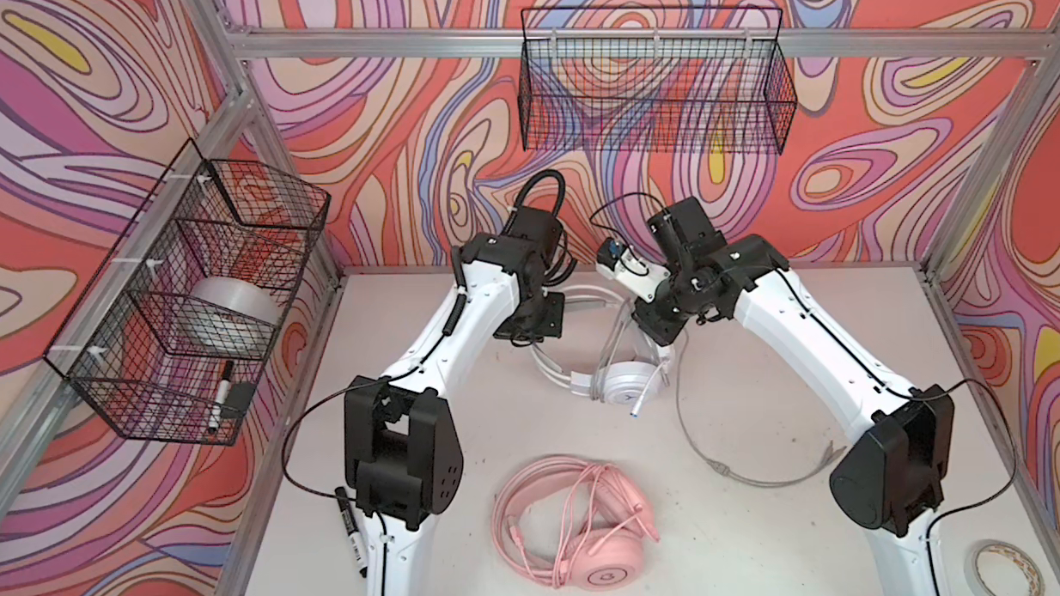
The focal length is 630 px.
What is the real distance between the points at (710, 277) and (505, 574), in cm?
49.6
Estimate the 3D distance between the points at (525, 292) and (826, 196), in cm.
71.3
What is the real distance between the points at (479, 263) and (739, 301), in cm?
27.8
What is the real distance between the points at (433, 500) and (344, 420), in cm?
10.6
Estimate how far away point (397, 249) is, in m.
1.242
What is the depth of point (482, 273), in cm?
66.8
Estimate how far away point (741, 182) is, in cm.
115.1
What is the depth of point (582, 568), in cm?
78.6
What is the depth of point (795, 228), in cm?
122.6
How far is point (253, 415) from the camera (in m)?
1.000
